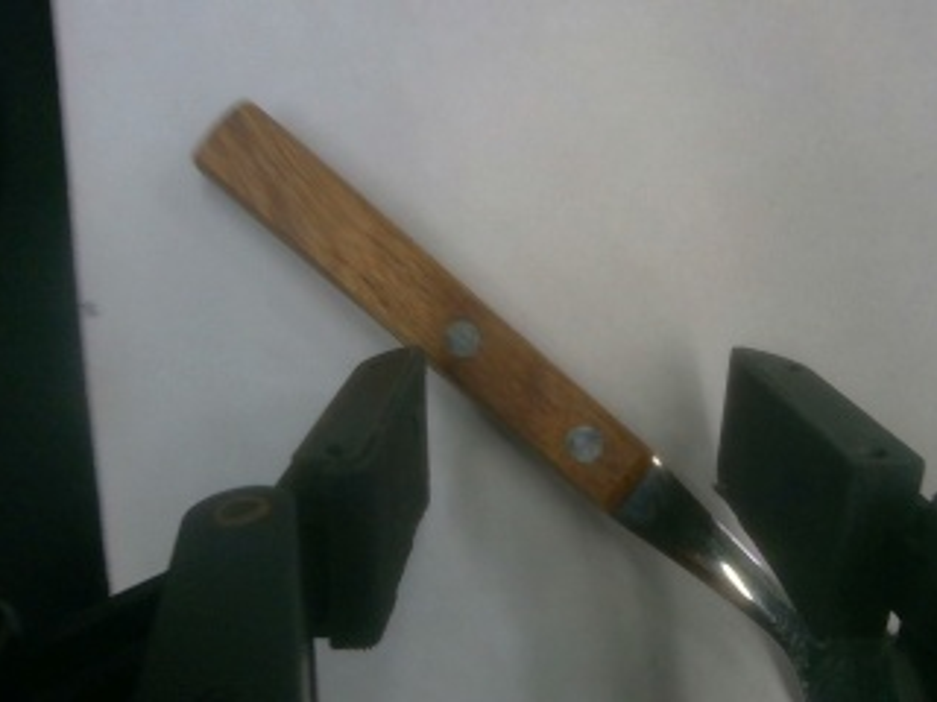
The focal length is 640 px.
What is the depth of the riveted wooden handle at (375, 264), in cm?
11.2
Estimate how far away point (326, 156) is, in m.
0.124
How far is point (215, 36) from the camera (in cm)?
12.7
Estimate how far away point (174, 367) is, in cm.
12.0
